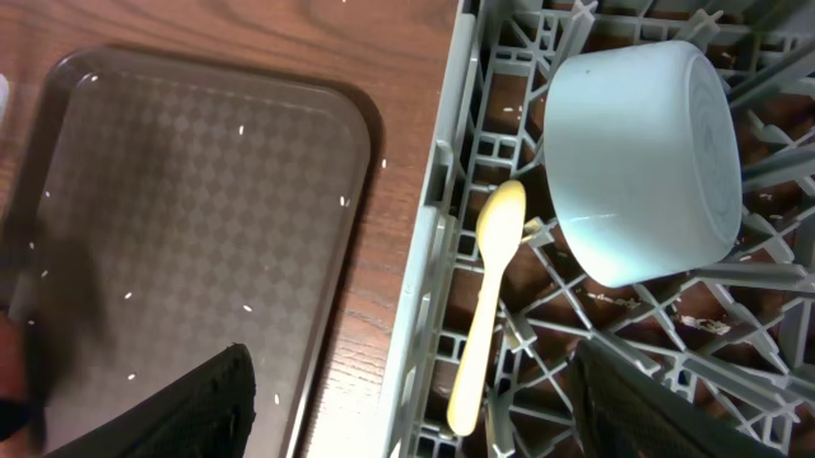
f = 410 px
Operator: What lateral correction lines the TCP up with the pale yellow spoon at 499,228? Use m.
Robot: 0.056 to the right
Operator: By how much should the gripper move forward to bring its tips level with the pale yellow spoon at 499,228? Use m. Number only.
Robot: 0.152
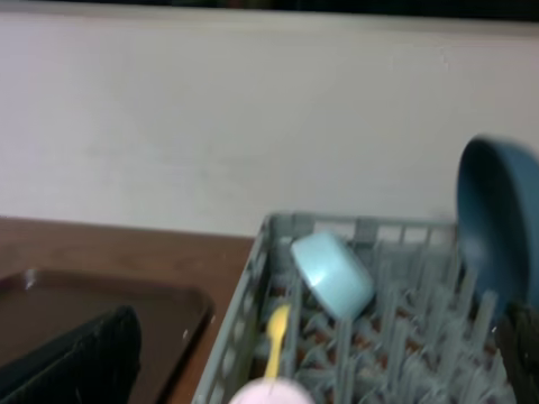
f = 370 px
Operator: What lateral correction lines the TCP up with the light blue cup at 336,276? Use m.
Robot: 0.025 to the right
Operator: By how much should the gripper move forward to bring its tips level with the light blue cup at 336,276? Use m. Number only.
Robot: 0.253
